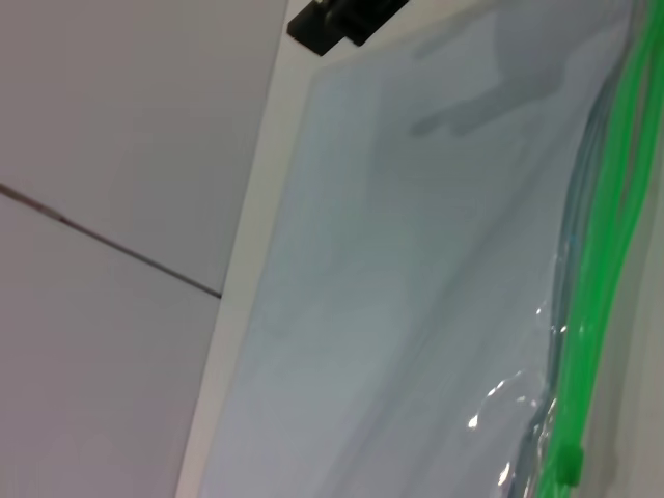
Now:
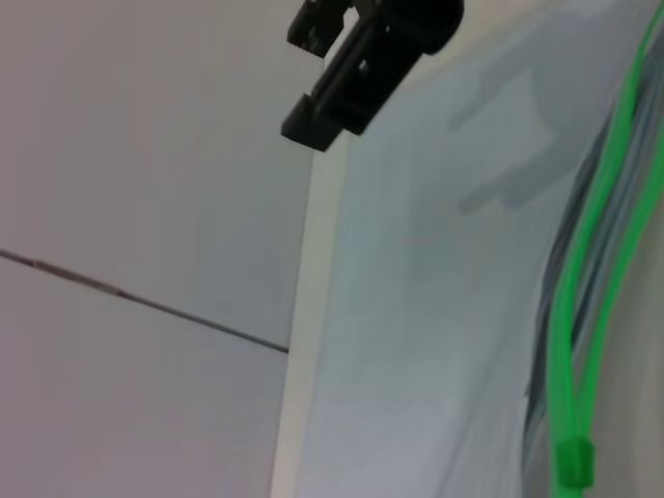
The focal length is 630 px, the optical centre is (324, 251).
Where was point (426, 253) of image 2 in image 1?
[367, 219]
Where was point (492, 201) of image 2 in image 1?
[435, 178]
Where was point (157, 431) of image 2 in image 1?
[85, 357]
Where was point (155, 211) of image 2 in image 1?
[103, 140]
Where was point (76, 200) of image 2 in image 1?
[25, 118]
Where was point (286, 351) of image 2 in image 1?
[219, 296]
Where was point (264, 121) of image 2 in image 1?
[220, 67]
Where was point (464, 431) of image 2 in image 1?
[383, 382]
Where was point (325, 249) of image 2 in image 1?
[267, 202]
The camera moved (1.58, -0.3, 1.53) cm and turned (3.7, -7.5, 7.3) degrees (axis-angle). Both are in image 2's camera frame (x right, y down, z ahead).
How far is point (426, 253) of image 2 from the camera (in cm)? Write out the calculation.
In image 1: (367, 219)
Lens distortion: small
Without the rotation = (367, 219) rotated by (-3.7, 7.5, -7.3) degrees = (449, 249)
Parallax in x = 449 - 426 = 23 px
Pixels from centre = 449 - 324 = 125 px
Depth = (focal length · move right - pixels from centre · move ahead) / parallax = (630 · 1.58 - 125 · 1.53) / 23 = (995.4 - 191.25) / 23 = 804.15 / 23 = 35.0 cm
